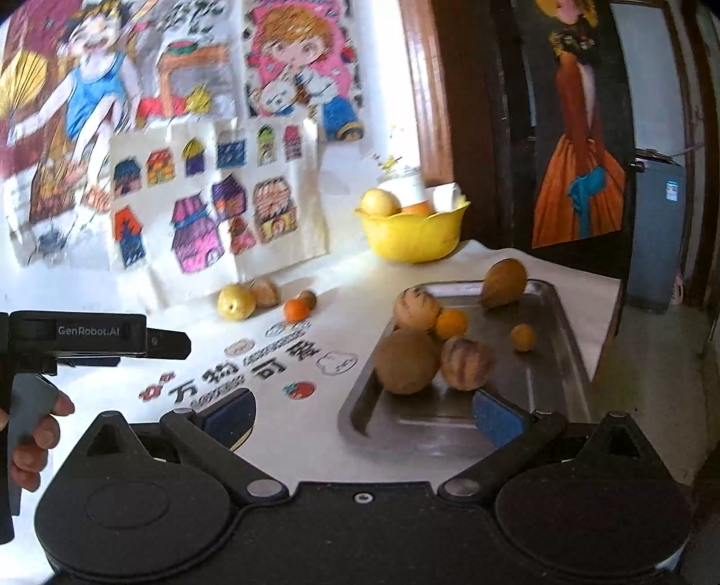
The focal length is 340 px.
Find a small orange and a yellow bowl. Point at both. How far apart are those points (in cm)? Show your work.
Small orange: pixel (451, 323), depth ≈ 34.8 cm
Yellow bowl: pixel (408, 238), depth ≈ 54.0 cm
Gap across the image ≈ 13.3 cm
Depth gap = 54.0 − 34.8 = 19.2 cm
Distance = √(gap across the image² + depth gap²) = √(13.3² + 19.2²) = 23.4 cm
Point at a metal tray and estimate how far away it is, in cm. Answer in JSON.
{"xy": [433, 421], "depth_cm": 25.4}
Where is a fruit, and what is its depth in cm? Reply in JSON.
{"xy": [506, 279], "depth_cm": 38.1}
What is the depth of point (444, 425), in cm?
24.7
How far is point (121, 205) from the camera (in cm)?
34.7
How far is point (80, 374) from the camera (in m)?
0.348
